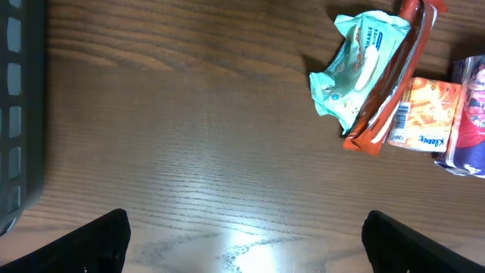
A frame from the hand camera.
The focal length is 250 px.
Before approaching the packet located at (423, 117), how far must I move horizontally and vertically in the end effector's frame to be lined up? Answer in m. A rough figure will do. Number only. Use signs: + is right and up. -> (0.19, -0.02)
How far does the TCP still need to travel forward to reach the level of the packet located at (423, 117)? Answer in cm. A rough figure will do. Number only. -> 16
